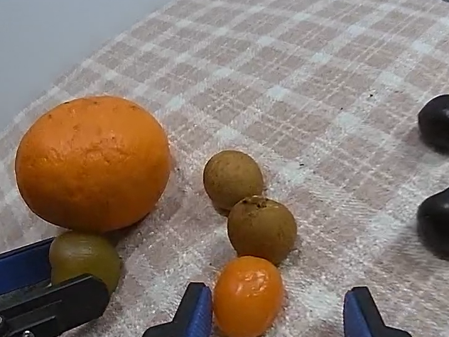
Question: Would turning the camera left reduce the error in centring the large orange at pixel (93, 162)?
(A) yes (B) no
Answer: (A) yes

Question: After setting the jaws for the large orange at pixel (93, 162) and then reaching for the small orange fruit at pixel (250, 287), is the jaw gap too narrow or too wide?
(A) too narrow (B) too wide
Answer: (B) too wide

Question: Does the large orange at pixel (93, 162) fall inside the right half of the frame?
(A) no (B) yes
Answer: (A) no

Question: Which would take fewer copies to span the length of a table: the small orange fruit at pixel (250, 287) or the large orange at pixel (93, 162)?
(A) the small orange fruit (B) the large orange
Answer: (B) the large orange

